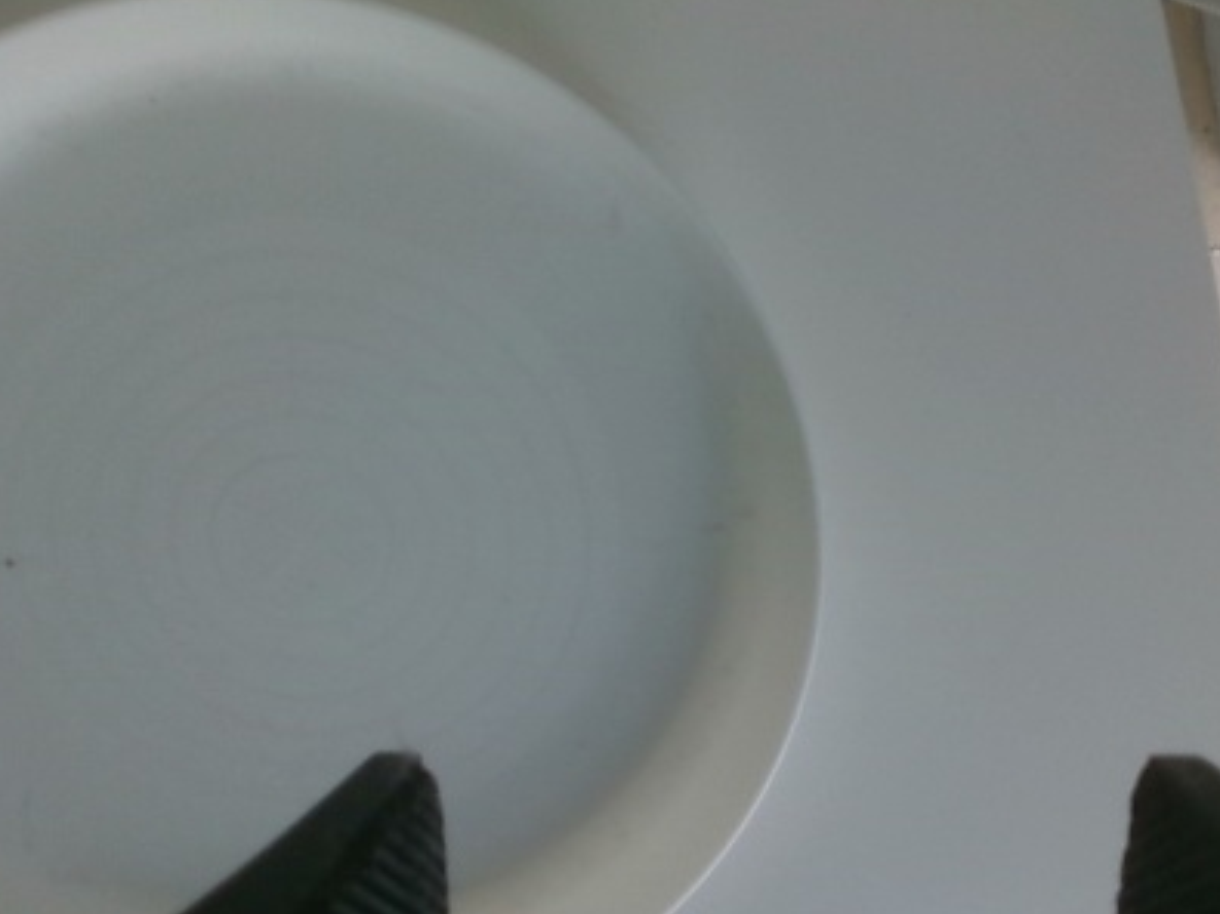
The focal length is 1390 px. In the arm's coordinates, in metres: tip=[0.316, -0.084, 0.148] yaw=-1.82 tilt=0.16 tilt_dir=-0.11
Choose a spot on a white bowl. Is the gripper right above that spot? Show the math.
White bowl: pixel (254, 455)
Spot straight below the gripper: (769, 504)
Offset right in the image ≈ -0.092 m
Offset up in the image ≈ 0.010 m
Image right, in the arm's axes = (cos(yaw), sin(yaw)) = (cos(-1.82), sin(-1.82)) = (-0.247, -0.969)
Image up, in the arm's axes = (-sin(yaw), cos(yaw)) = (0.969, -0.247)
Move = offset right × image right + offset up × image up = -0.092 × (-0.247, -0.969) + 0.010 × (0.969, -0.247) = (0.032, 0.087) m
New position = tip + move = (0.316, -0.084) + (0.032, 0.087) = (0.348, 0.003) m
Length of the move = √(0.032² + 0.087²) = 0.093 m
Lined up (within 0.02 m)? 0.093 ≥ 0.02, so no
